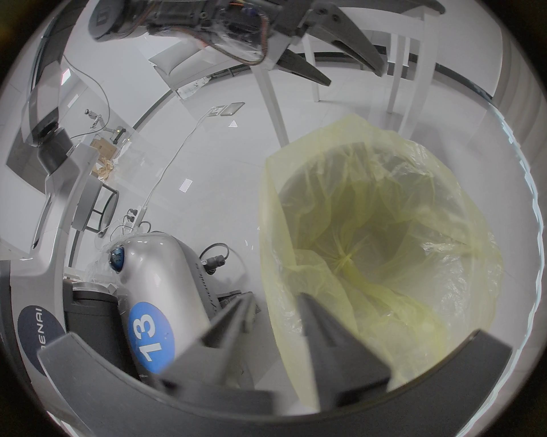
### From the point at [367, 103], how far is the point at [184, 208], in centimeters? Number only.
92.9

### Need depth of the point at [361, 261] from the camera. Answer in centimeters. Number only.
24.9

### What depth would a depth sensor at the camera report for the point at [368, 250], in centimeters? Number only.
25.2

